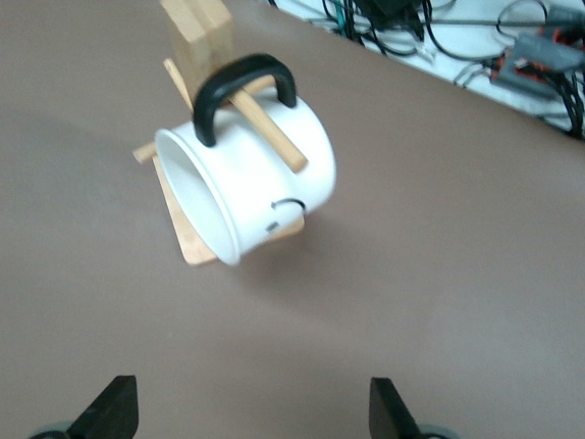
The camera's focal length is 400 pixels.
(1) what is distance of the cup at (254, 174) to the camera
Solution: ~0.231 metres
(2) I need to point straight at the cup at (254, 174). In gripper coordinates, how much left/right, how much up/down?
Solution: 0.004 metres left, 0.100 metres up
